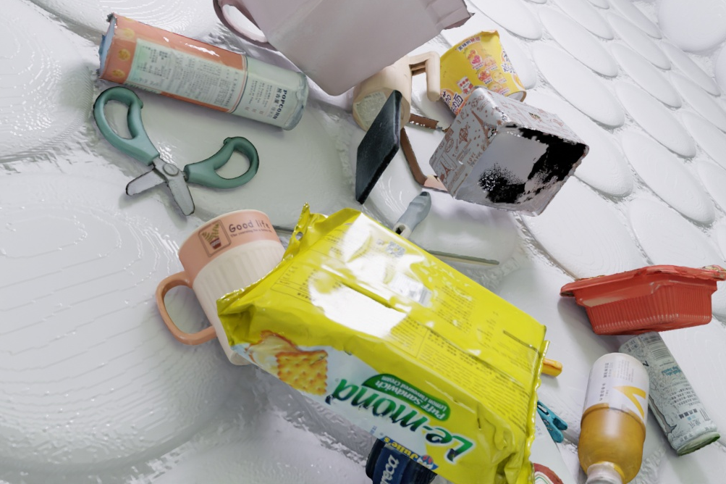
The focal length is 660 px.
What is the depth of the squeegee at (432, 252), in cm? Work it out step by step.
Edges: (274, 227), (497, 263)
Physical size ≈ 25.5 cm
Size in pixels = sqrt((497 - 274)^2 + (263 - 227)^2) = 226 px
Depth = focal length * physical size / size in pixels = 660 * 25.5 / 226 = 74.5 cm
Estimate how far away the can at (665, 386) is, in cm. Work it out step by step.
Edges: (637, 334), (700, 448)
Physical size ≈ 16.3 cm
Size in pixels = sqrt((700 - 637)^2 + (448 - 334)^2) = 130 px
Depth = focal length * physical size / size in pixels = 660 * 16.3 / 130 = 82.8 cm
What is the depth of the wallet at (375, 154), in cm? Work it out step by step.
Edges: (396, 90), (360, 203)
Physical size ≈ 14.3 cm
Size in pixels = sqrt((396 - 360)^2 + (203 - 90)^2) = 119 px
Depth = focal length * physical size / size in pixels = 660 * 14.3 / 119 = 79.3 cm
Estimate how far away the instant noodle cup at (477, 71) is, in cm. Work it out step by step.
Edges: (486, 31), (520, 101)
Physical size ≈ 12.3 cm
Size in pixels = sqrt((520 - 486)^2 + (101 - 31)^2) = 78 px
Depth = focal length * physical size / size in pixels = 660 * 12.3 / 78 = 104.1 cm
